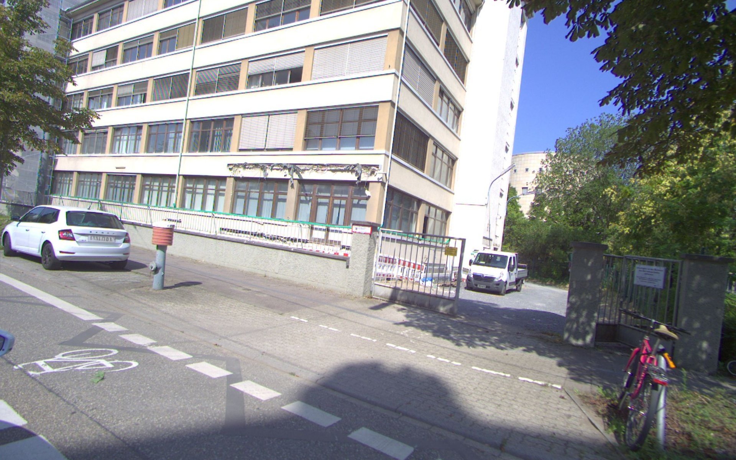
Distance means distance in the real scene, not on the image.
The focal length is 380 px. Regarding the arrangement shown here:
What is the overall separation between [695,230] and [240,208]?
24343 mm

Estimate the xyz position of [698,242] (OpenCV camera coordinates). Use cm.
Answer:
(714, 4, 822)

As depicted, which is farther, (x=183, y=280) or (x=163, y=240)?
(x=183, y=280)

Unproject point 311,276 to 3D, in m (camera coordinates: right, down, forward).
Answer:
(-1.64, 0.97, 10.61)

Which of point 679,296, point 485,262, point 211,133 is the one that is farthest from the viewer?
point 211,133

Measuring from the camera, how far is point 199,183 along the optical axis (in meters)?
28.8

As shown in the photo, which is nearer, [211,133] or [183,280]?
[183,280]

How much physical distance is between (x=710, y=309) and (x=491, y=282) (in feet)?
43.5

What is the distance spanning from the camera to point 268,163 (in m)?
24.4

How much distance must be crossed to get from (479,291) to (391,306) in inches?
506

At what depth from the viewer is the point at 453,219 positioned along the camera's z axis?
30164 millimetres

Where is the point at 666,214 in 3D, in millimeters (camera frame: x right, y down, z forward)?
(6614, -551, 8431)

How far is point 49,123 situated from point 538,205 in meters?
53.3

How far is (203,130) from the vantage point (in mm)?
31199

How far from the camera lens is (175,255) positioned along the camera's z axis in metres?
13.9

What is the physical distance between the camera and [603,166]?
628cm

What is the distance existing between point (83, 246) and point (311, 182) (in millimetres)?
14740

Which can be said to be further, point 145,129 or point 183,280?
point 145,129

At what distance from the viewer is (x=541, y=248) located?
44054 millimetres

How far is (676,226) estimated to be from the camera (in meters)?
8.58

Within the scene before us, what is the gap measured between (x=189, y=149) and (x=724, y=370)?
31.6 m

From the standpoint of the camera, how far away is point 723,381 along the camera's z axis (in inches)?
232

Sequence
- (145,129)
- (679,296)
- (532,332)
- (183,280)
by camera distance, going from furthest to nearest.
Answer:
(145,129) → (183,280) → (532,332) → (679,296)
